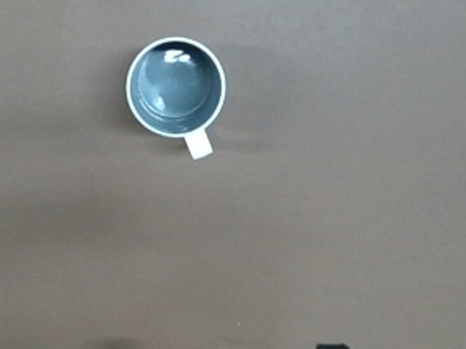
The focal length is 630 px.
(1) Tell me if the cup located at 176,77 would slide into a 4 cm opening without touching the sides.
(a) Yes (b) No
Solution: (b)
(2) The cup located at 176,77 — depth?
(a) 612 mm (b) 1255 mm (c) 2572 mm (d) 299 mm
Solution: (a)
